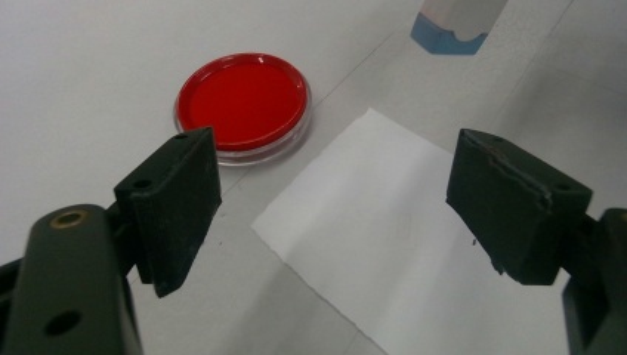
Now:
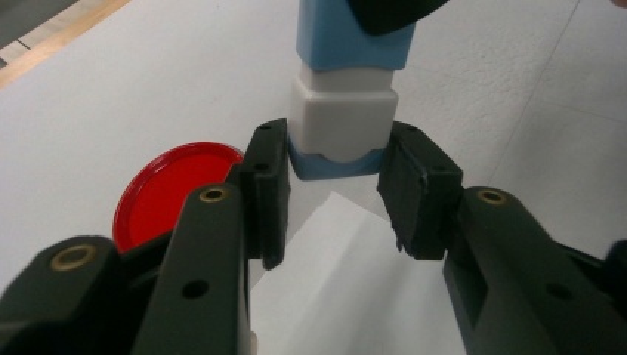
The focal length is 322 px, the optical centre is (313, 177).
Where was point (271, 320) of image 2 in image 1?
[318, 195]
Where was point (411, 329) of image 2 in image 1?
[433, 208]
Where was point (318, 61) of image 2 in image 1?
out of view
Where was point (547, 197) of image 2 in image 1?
[540, 130]
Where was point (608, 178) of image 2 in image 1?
[585, 122]
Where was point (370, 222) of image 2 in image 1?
[401, 134]
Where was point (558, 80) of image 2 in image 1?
[555, 51]
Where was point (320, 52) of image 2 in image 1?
out of view
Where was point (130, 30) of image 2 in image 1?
out of view
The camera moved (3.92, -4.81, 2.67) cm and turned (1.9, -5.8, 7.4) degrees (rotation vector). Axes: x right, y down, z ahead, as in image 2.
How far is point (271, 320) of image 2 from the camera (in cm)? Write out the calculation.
Same point in image 1: (318, 195)
Lens distortion: small
Corrected for the turn = (318, 195) rotated by (-1.9, 5.8, -7.4) degrees = (354, 203)
Shift in y = 203 - 320 = -117 px
Pixels from centre = 203 - 177 = 26 px
Depth = (focal length · move down - pixels from centre · move ahead) / shift = (322 · (-4.81) - 26 · 2.67) / (-117) = (-1548.82 - 69.42) / (-117) = -1618.24 / (-117) = 13.8 cm
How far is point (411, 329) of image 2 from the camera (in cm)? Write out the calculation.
Same point in image 1: (433, 208)
Lens distortion: small
Corrected for the turn = (433, 208) rotated by (-1.9, 5.8, -7.4) degrees = (476, 202)
Shift in y = 202 - 329 = -127 px
Pixels from centre = 202 - 177 = 25 px
Depth = (focal length · move down - pixels from centre · move ahead) / shift = (322 · (-4.81) - 25 · 2.67) / (-127) = (-1548.82 - 66.75) / (-127) = -1615.57 / (-127) = 12.7 cm
